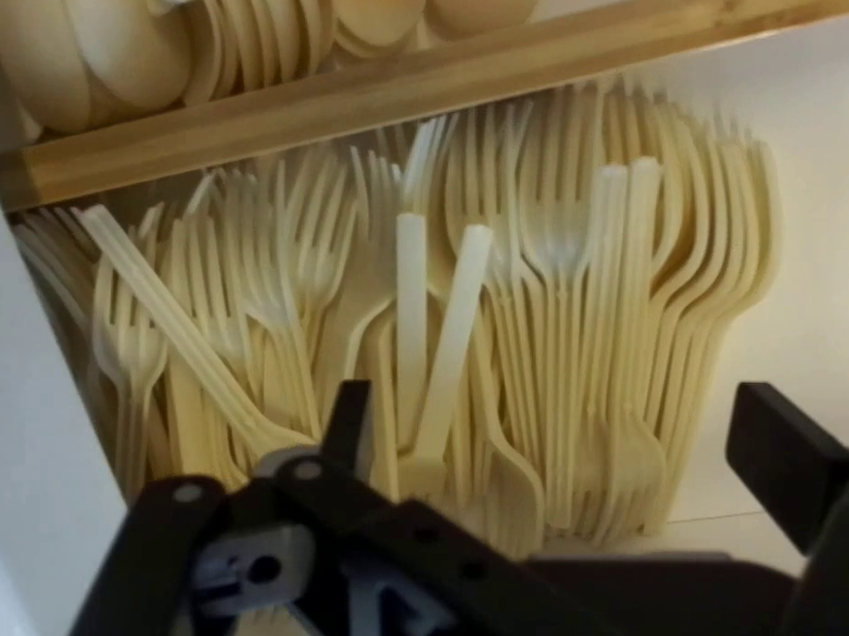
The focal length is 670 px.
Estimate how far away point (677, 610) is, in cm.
8.6
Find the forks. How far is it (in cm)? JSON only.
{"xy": [560, 273], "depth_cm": 22.1}
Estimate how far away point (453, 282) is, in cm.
21.9
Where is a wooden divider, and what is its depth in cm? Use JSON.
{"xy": [419, 82], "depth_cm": 17.0}
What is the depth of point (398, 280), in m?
0.222
